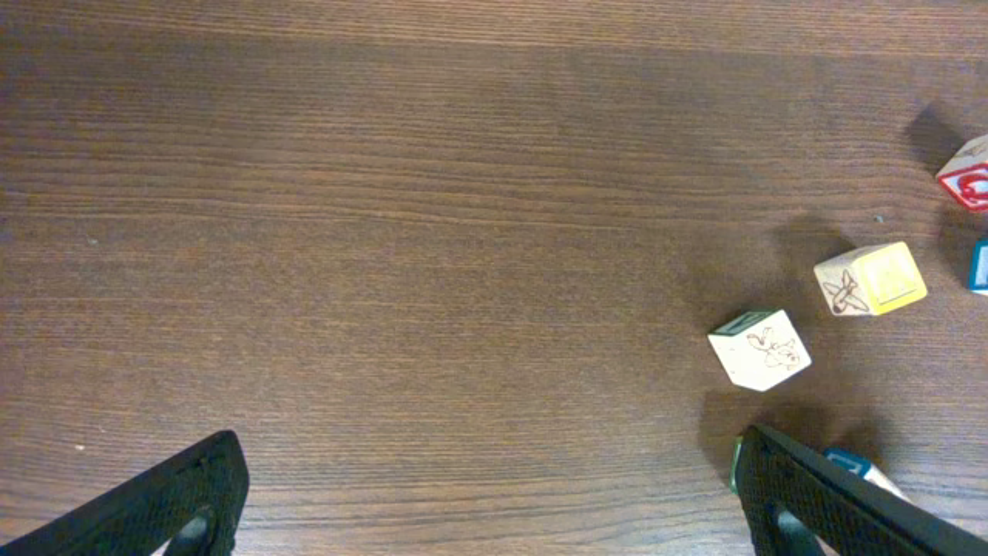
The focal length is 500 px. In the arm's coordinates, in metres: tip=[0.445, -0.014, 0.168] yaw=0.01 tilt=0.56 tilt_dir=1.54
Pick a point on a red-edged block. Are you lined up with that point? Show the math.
Red-edged block: at (962, 176)
Where the gripper would land: (485, 377)
Offset right in the picture ≈ 0.263 m
Offset up in the picture ≈ 0.111 m
Picture right, in the arm's axes = (cos(yaw), sin(yaw)) = (cos(0.01), sin(0.01)) = (1.000, 0.010)
Picture up, in the arm's axes = (-sin(yaw), cos(yaw)) = (-0.010, 1.000)
Move = offset right × picture right + offset up × picture up = 0.263 × (1.000, 0.010) + 0.111 × (-0.010, 1.000) = (0.262, 0.114) m
New position = tip + move = (0.445, -0.014) + (0.262, 0.114) = (0.707, 0.100) m
Length of the move = √(0.262² + 0.114²) = 0.286 m
Lined up (within 0.02 m)? 0.286 ≥ 0.02, so no
